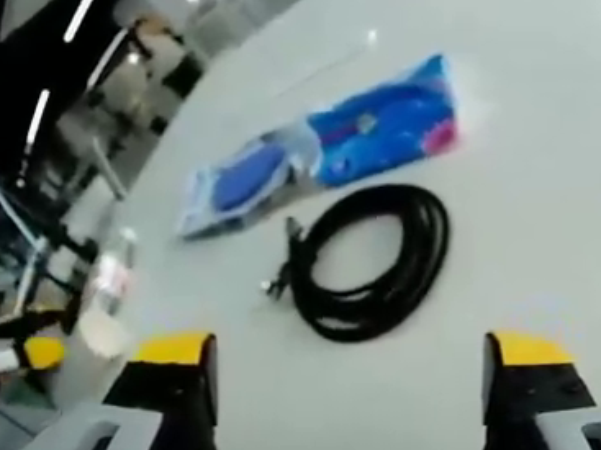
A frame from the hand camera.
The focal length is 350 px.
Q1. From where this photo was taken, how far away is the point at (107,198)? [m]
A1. 1.942 metres from the camera.

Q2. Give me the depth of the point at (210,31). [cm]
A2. Roughly 237.8 centimetres.

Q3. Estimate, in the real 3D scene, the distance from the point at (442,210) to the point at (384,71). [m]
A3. Somewhere around 0.206 metres.

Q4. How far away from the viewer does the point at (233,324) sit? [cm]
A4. I'd estimate 27.4 centimetres.

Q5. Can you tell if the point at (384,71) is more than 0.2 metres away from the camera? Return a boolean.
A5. True

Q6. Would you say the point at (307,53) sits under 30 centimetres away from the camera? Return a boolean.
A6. False

